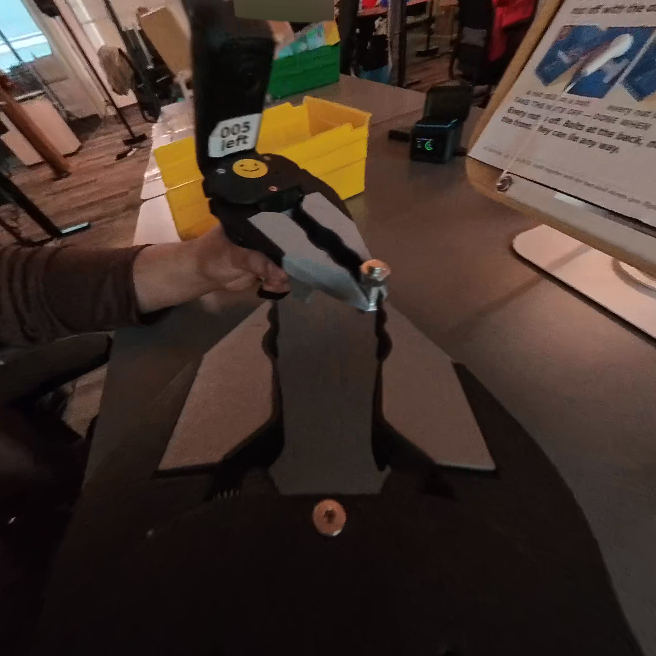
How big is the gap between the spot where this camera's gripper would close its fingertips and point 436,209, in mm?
312

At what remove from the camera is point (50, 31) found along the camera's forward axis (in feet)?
13.630

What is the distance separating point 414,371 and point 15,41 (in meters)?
7.512

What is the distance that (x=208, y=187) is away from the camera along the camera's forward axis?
0.201 m

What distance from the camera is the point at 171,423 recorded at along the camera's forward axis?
7.1cm

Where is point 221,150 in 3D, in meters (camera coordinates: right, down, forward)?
(-0.079, -0.132, 0.204)

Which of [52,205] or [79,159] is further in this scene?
[79,159]

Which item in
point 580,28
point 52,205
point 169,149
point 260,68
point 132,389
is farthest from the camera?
point 52,205

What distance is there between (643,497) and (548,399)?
0.065 m

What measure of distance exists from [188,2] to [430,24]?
633.3cm

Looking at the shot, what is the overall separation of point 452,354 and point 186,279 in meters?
0.275

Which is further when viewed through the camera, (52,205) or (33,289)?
(52,205)

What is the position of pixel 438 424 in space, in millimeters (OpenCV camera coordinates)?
(29, 25, 72)

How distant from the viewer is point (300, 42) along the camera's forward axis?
93.6 cm

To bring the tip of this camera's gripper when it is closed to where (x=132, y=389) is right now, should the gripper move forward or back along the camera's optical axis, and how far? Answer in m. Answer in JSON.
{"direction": "forward", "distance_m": 0.117}

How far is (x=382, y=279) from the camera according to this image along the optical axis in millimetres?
164

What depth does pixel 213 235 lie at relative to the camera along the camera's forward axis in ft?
0.851

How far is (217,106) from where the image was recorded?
0.565 ft

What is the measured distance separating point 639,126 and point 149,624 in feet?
0.996

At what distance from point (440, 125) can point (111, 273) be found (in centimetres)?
50.4

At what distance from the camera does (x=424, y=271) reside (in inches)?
12.08

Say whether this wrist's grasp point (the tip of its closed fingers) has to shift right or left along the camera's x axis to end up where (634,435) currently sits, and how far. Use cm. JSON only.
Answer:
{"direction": "right", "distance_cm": 19.9}

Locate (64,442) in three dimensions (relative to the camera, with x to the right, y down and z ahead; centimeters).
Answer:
(-31.4, 13.6, 32.8)

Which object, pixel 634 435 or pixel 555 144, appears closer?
pixel 634 435

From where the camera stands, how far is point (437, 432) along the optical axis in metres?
0.070

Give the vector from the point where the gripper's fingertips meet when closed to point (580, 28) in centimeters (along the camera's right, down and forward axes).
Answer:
(17.8, -19.7, 4.1)

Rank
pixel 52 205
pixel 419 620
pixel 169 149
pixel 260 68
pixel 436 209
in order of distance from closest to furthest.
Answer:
1. pixel 419 620
2. pixel 260 68
3. pixel 436 209
4. pixel 169 149
5. pixel 52 205
